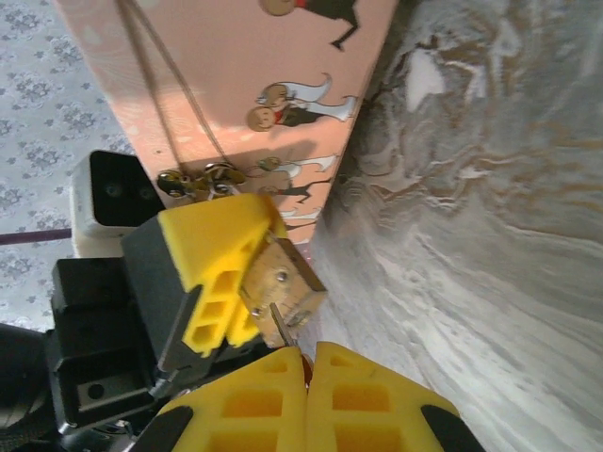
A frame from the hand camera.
<question>If you stretched a string from the small brass padlock at (287,282) straight to pixel (226,159), how long would it be? (in inches)</question>
<answer>Roughly 2.3 inches</answer>
<question>camera to pixel (241,89) distance pls
(in inches)</question>
<answer>Roughly 4.7 inches</answer>
<question>What is the depth value of the pink tin at (236,66)? (in inches)</question>
<answer>Roughly 4.4 inches</answer>
<question>How far back from the lens is the thin key at (279,325)? (in inches)</question>
<answer>Roughly 4.7 inches</answer>
<question>Given pixel (83,287) and the small brass padlock at (287,282), return the one farther from the camera.</question>
<answer>Pixel (83,287)</answer>
<question>Does the camera see pixel (277,234) from a shorter distance than pixel (513,215)? Reply YES or NO.</question>
<answer>NO</answer>
<question>Estimate the camera's range to pixel (87,143). (in inches)</question>
<answer>Roughly 24.6 inches</answer>
